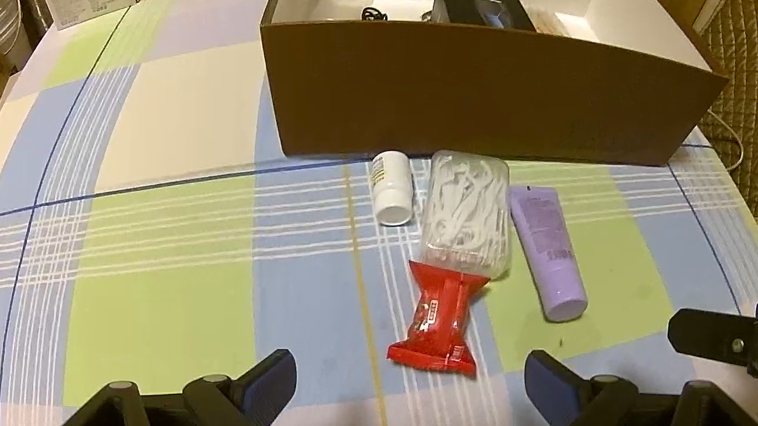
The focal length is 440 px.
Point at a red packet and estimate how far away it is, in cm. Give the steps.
Location: (436, 319)
Endpoints: (429, 371), (451, 270)
Size in pixels = √((451 - 429)² + (371 - 270)²) = 103 px
True size ≈ 6.0 cm
Depth = focal length · true size / size in pixels = 440 · 6.0 / 103 = 25.6 cm
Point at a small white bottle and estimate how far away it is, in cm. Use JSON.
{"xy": [390, 187], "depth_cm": 28.8}
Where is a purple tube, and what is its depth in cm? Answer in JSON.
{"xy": [548, 245], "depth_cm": 27.7}
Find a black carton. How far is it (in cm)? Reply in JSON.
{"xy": [480, 6], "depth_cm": 33.5}
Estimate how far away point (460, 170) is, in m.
0.297
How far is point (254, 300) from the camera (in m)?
0.265
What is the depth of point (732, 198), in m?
0.353
